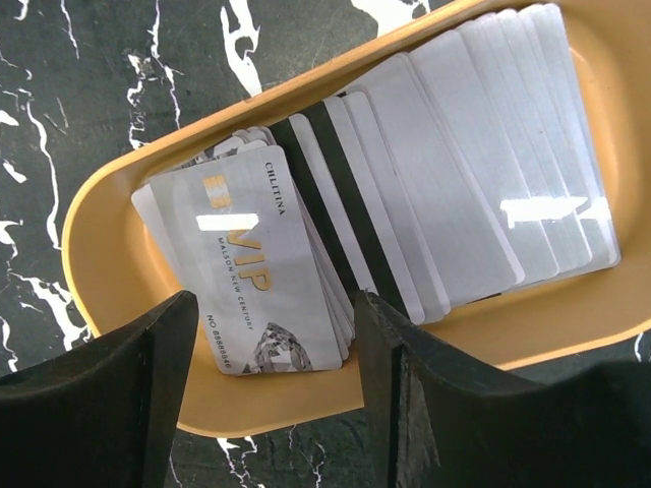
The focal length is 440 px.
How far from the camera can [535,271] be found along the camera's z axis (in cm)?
15.0

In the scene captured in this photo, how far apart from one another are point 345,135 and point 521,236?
0.217 feet

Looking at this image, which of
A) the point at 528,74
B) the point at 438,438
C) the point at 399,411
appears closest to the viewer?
the point at 438,438

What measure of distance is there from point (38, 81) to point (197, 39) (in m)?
0.07

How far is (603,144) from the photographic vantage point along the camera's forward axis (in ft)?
0.48

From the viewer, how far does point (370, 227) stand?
0.15m

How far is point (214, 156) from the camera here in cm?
14.8

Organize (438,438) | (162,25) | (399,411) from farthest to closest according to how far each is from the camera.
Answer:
(162,25), (399,411), (438,438)

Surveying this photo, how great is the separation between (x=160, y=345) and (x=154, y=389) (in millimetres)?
10

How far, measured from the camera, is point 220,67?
0.517 feet

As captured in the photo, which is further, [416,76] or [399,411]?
[416,76]

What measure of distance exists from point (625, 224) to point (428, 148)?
0.227 ft

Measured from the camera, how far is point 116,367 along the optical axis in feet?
0.26

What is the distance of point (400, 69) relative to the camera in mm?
136

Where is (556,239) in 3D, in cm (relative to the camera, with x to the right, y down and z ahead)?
(7.4, -0.1, 14.7)

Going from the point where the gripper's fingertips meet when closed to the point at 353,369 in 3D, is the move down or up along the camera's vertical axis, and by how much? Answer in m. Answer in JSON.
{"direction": "down", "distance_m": 0.027}

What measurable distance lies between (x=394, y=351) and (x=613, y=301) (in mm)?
87

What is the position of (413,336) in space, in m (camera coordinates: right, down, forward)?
(0.019, 0.021, 0.100)

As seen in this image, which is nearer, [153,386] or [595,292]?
[153,386]

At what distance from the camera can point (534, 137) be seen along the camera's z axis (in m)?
0.14

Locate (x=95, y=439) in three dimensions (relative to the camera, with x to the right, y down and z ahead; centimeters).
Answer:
(-3.7, 3.2, 6.8)

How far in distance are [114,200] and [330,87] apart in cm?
8.4

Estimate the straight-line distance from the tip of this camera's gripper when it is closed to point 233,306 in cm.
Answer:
2.4

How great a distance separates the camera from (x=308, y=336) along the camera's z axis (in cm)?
16.3

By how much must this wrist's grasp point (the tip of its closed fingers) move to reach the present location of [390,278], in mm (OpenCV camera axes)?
(40, -7, 7)

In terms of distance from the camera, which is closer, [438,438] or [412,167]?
[438,438]

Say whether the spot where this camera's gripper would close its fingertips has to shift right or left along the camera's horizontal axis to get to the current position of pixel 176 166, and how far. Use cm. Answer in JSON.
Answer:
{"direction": "left", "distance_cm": 3.4}
